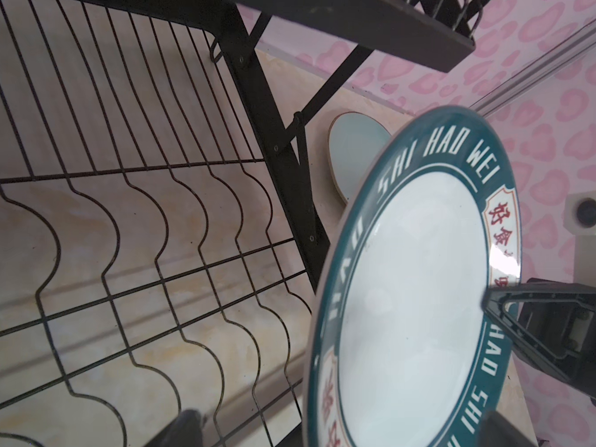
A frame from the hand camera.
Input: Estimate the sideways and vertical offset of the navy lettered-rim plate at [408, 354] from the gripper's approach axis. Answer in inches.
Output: right: 1.5 and down: 1.3
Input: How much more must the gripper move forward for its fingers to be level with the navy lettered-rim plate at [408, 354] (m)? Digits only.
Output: 0.063
